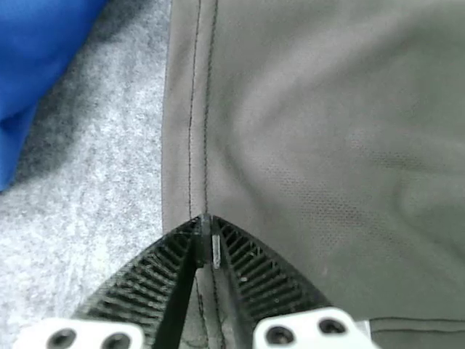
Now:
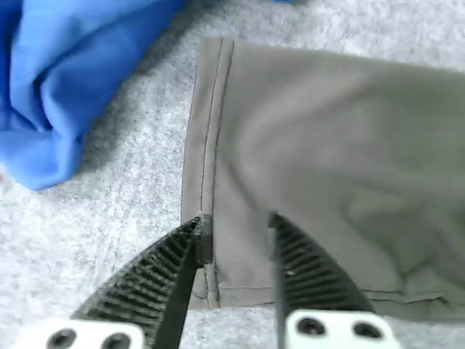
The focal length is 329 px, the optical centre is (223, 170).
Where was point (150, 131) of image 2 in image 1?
[117, 116]
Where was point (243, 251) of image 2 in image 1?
hidden
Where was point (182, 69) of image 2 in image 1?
[156, 31]
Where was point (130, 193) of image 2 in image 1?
[95, 202]
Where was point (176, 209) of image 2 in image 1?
[159, 220]
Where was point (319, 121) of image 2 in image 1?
[346, 84]
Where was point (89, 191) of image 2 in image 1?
[40, 204]
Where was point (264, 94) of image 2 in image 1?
[267, 55]
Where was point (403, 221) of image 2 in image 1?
out of view
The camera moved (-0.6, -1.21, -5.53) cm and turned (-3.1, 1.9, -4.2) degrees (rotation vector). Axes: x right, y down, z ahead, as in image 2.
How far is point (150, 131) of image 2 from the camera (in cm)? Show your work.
In image 1: (117, 116)
Lens distortion: small
Without the rotation = (117, 116) rotated by (3.1, -1.9, 4.2) degrees = (109, 89)
Parallax in y = 89 - 131 = -42 px
Pixels from centre = 89 - 170 = -81 px
Depth = (focal length · move down - pixels from centre · move ahead) / parallax = (329 · (-1.21) - (-81) · (-5.53)) / (-42) = (-398.09 - 447.93) / (-42) = -846.02 / (-42) = 20.1 cm
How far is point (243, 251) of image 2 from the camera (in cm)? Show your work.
In image 1: hidden, so can't triangulate
Depth ≈ 20.3 cm
